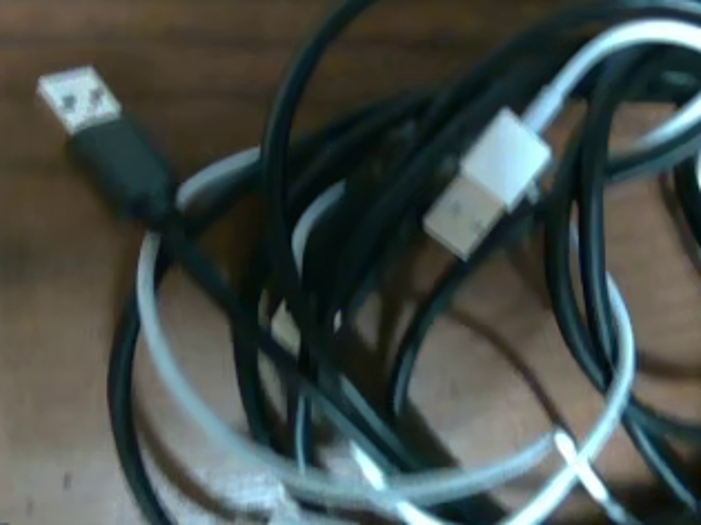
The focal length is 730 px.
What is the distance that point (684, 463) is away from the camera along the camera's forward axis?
0.16 meters

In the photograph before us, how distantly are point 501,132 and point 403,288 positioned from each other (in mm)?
40

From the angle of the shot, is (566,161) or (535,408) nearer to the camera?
(566,161)

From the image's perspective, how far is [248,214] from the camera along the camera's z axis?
5.88 inches

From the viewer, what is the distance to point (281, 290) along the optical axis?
0.443 feet

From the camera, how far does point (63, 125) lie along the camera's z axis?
14.4 centimetres

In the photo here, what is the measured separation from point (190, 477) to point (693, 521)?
0.321ft

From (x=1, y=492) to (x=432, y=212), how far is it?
0.10 meters

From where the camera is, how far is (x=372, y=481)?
0.456 ft

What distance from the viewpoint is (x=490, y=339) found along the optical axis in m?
0.16

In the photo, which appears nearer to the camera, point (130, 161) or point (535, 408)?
point (130, 161)

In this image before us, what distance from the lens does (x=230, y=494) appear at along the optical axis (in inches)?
5.93

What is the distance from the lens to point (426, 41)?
0.15 meters

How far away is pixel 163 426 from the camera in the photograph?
0.487 ft

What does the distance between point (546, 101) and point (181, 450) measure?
0.327 feet

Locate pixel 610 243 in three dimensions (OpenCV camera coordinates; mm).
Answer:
(57, -4, 161)

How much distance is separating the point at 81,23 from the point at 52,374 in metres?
0.07

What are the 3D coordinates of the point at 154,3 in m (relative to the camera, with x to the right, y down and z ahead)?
(-0.039, -0.052, 0.146)

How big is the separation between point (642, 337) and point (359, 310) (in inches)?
2.54

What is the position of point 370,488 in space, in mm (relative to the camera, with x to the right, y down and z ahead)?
(4, 44, 138)
